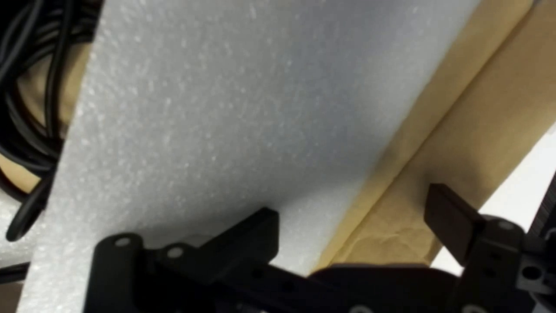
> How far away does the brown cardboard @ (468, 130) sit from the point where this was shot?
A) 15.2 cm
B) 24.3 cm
A
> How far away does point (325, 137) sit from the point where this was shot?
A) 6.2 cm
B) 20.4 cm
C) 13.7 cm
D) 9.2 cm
C
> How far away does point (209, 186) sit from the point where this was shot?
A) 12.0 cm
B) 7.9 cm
A
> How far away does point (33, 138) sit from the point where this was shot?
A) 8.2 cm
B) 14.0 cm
B
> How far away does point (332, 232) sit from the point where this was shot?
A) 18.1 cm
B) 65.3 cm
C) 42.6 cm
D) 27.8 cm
A
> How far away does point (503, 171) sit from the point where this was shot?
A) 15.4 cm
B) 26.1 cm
A
